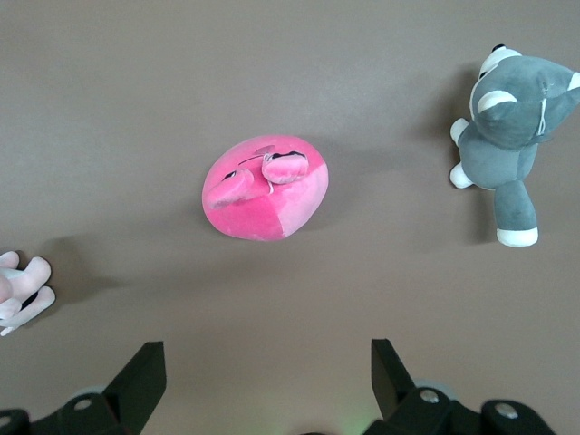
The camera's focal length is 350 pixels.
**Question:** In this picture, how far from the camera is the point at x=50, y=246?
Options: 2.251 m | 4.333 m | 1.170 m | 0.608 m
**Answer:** 0.608 m

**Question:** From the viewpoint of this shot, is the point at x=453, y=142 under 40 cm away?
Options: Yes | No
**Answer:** No

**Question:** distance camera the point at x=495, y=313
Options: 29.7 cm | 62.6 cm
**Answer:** 62.6 cm

